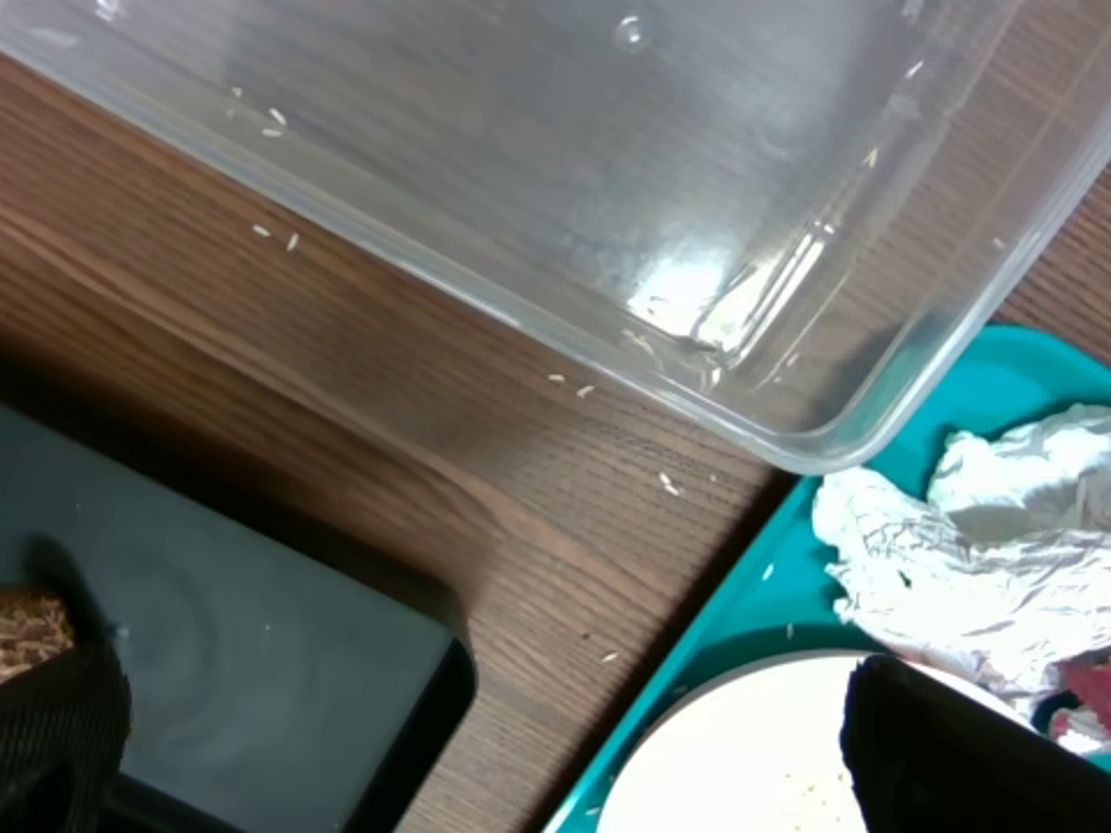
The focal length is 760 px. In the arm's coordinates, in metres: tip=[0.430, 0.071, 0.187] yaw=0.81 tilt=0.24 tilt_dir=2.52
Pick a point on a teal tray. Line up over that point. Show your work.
Teal tray: at (1024, 373)
Going straight down, the gripper lands at: (501, 400)
Error right in the image ≈ 0.184 m
Error up in the image ≈ 0.015 m
Image right, in the arm's axes = (cos(yaw), sin(yaw)) = (cos(0.81), sin(0.81)) = (0.689, 0.724)
Image up, in the arm's axes = (-sin(yaw), cos(yaw)) = (-0.724, 0.689)
Move = error right * image right + error up * image up = 0.184 * (0.689, 0.724) + 0.015 * (-0.724, 0.689) = (0.116, 0.144) m
New position = tip + move = (0.430, 0.071) + (0.116, 0.144) = (0.546, 0.215) m
Distance to move = sqrt(0.116^2 + 0.144^2) = 0.185 m
Lined up to begin with (within 0.02 m)? 0.185 >= 0.02, so no
